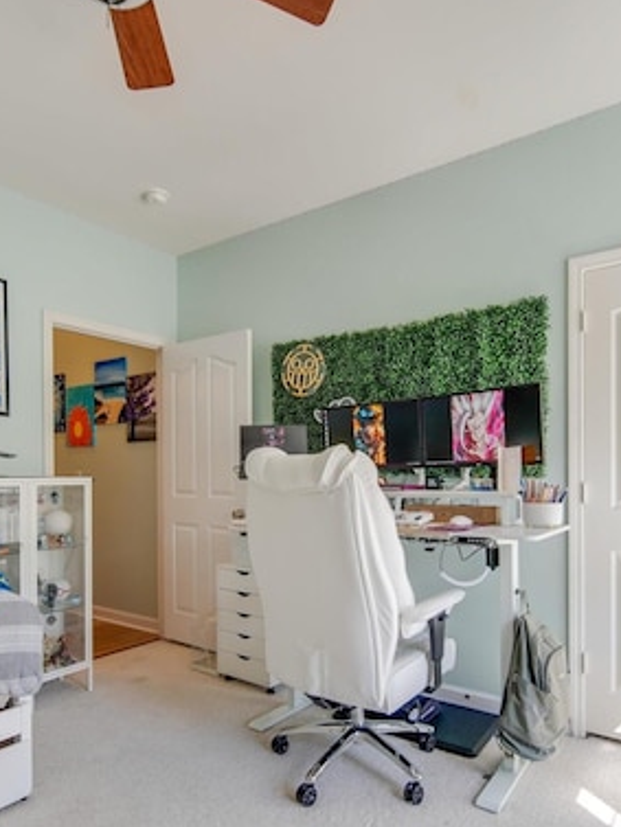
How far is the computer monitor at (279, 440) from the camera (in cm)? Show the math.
Endpoints: (239, 444), (308, 443)
Physical size ~ 38.5 cm
Apparent size = sqrt((308 - 239)**2 + (444 - 443)**2) = 69 px
Focal length ~ 560 px
Depth = focal length * physical size / apparent size = 560 * 38.5 / 69 = 312.5 cm
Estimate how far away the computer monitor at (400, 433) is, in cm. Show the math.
Endpoints: (401, 399), (405, 466)
Physical size ~ 35.2 cm
Apparent size = sqrt((405 - 401)**2 + (466 - 399)**2) = 67 px
Depth = focal length * physical size / apparent size = 560 * 35.2 / 67 = 294.2 cm
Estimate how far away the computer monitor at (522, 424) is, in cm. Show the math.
Endpoints: (521, 384), (525, 465)
Physical size ~ 37.7 cm
Apparent size = sqrt((525 - 521)**2 + (465 - 384)**2) = 81 px
Depth = focal length * physical size / apparent size = 560 * 37.7 / 81 = 260.6 cm
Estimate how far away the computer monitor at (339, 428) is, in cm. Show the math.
Endpoints: (339, 405), (339, 444)
Physical size ~ 22.6 cm
Apparent size = 444 - 405 = 39 px
Depth = focal length * physical size / apparent size = 560 * 22.6 / 39 = 324.5 cm
